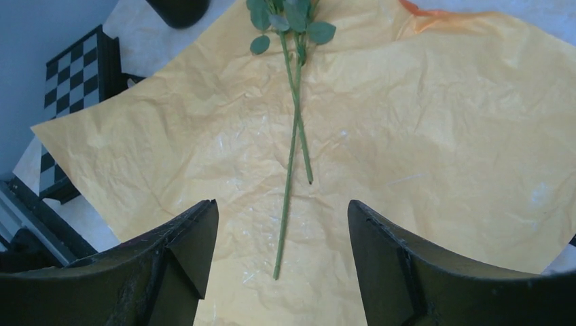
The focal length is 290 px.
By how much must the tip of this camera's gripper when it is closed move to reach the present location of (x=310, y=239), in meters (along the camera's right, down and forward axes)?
(0.029, 0.063, 0.181)

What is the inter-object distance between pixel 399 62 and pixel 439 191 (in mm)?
151

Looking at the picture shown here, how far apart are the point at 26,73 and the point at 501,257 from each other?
85.8cm

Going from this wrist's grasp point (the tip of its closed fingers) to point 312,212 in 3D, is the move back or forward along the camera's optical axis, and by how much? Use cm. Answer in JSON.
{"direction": "forward", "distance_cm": 19.0}

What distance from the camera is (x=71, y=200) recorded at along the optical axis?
50.4cm

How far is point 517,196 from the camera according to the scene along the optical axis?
0.270 meters

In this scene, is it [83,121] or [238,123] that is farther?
[83,121]

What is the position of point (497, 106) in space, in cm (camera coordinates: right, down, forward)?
(21.4, -5.9, 29.6)

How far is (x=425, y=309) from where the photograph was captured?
0.066m

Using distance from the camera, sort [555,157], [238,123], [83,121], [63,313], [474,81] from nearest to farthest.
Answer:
[63,313], [555,157], [474,81], [238,123], [83,121]

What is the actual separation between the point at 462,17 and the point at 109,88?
0.546m

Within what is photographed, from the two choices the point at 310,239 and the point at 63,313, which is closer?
the point at 63,313

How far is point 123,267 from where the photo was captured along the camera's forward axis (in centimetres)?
6.7

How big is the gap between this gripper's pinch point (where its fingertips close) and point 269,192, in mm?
218

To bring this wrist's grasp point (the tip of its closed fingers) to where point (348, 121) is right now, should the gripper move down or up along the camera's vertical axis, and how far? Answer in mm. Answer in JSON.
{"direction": "up", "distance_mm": 73}

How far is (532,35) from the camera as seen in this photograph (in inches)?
11.35

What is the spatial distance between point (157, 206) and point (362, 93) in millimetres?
318

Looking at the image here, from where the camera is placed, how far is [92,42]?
1.847 ft

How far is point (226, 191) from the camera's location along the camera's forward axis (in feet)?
1.276

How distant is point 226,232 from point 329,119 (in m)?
0.191

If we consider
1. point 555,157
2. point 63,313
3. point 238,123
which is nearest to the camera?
point 63,313

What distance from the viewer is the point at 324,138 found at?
36.0cm

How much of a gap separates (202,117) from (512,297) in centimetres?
42.9

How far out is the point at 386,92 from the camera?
34.1 centimetres

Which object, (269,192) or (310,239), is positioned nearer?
(310,239)

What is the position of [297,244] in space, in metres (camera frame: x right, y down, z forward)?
(0.011, 0.091, 0.334)

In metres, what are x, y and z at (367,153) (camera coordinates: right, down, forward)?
(0.090, -0.013, 0.335)
